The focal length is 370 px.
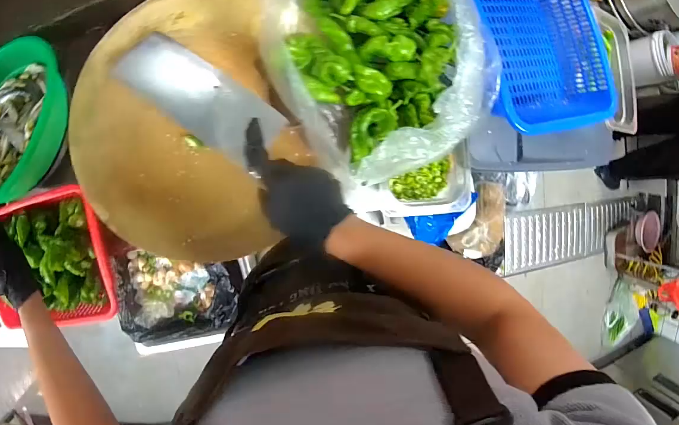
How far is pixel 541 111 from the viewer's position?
0.624 meters

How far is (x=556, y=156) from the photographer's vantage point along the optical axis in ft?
2.319

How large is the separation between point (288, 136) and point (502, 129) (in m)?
0.424

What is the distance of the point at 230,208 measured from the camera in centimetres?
51.5

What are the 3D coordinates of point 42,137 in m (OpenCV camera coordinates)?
(-0.459, -0.131, 0.427)

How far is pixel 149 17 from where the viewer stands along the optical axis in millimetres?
455

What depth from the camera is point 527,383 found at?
24.2 centimetres

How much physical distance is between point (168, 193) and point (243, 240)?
0.132 metres

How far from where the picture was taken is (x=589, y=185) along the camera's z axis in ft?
5.882

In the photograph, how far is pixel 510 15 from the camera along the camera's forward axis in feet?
2.036

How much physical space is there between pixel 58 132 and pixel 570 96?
3.259 feet

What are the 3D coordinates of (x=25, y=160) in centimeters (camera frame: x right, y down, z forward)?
(-47.1, -9.3, 40.2)

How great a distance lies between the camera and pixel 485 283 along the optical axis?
0.341 m

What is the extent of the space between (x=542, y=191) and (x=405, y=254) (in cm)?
165.0

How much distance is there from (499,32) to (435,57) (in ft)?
0.905

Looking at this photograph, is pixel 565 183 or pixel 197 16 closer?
pixel 197 16

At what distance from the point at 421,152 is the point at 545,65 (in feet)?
1.508

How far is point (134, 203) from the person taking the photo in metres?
0.479

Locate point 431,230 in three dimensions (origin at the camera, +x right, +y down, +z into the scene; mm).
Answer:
(291, 54, 1139)
